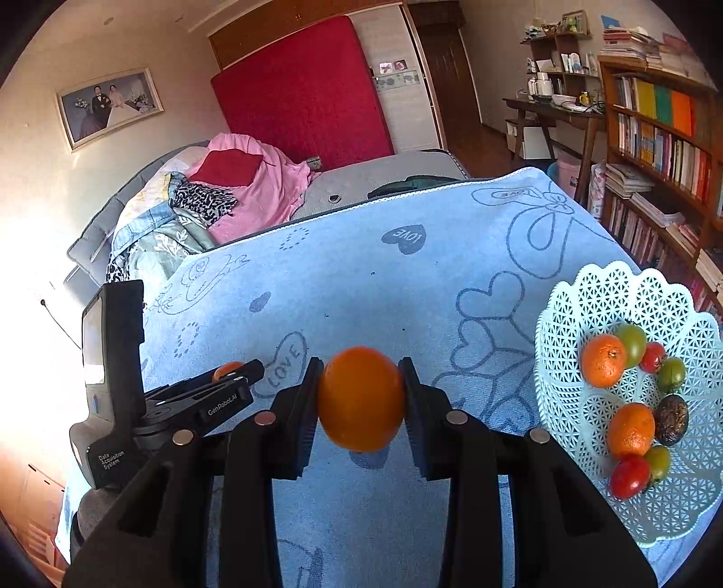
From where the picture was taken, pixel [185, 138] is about 203 cm away.
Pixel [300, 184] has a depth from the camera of 190 cm.
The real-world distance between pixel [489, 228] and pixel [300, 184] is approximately 184 cm.
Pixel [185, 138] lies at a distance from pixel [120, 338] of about 294 cm.
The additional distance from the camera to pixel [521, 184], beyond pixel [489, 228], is 7 cm.
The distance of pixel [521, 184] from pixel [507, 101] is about 220 cm.
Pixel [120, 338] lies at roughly 11 cm from the camera.
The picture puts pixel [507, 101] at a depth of 169 cm.
